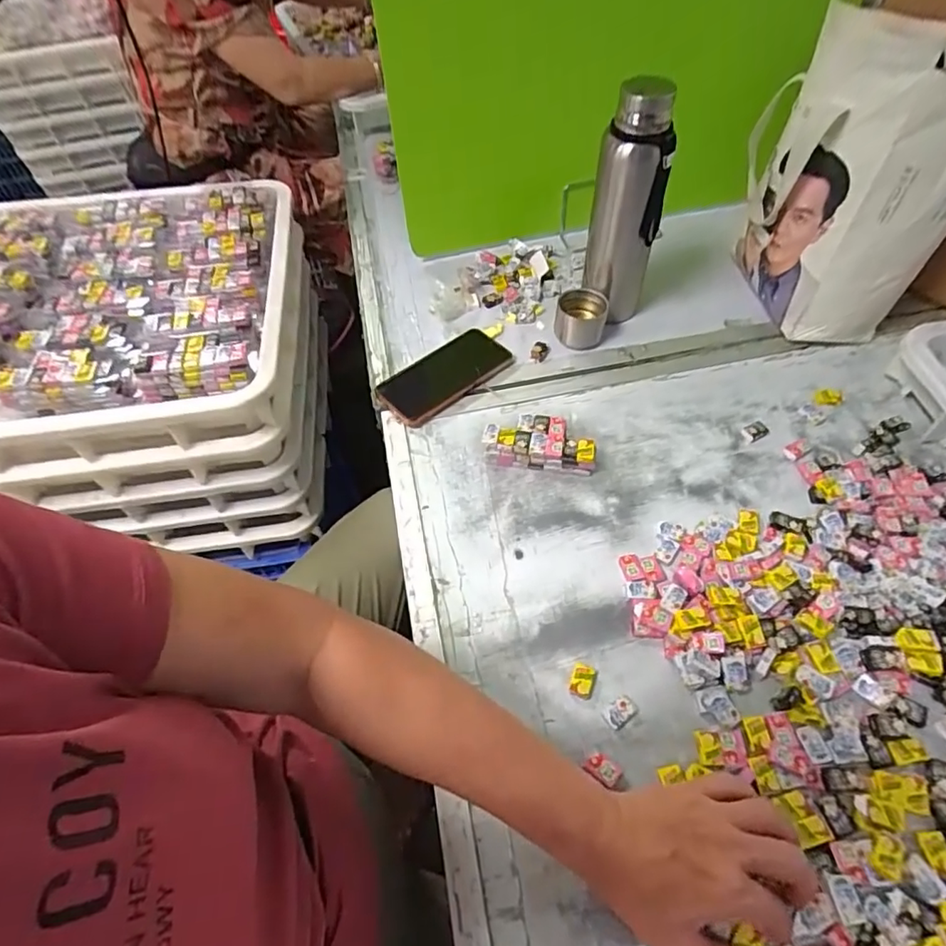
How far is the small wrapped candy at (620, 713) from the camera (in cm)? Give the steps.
Opposite edges: (607, 724), (632, 700)
Actual size across the view ≈ 2.8 cm
Apparent size = √((632 − 607)² + (724 − 700)²) = 35 px
Focal length ≈ 560 px
Depth = focal length × actual size ÷ apparent size = 560 × 2.8 ÷ 35 = 44.8 cm
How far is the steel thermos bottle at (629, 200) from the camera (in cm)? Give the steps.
Opposite edges: (659, 75), (609, 323)
Actual size across the view ≈ 29.4 cm
Apparent size = √((659 − 609)² + (323 − 75)²) = 253 px
Depth = focal length × actual size ÷ apparent size = 560 × 29.4 ÷ 253 = 65.1 cm
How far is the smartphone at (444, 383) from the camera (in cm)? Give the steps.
Opposite edges: (389, 411), (499, 343)
Actual size across the view ≈ 15.8 cm
Apparent size = √((499 − 389)² + (411 − 343)²) = 129 px
Depth = focal length × actual size ÷ apparent size = 560 × 15.8 ÷ 129 = 68.6 cm
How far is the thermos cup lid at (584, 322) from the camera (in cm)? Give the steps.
Opposite edges: (581, 287), (581, 350)
Actual size across the view ≈ 8.0 cm
Apparent size = 350 − 287 = 63 px
Depth = focal length × actual size ÷ apparent size = 560 × 8.0 ÷ 63 = 71.1 cm
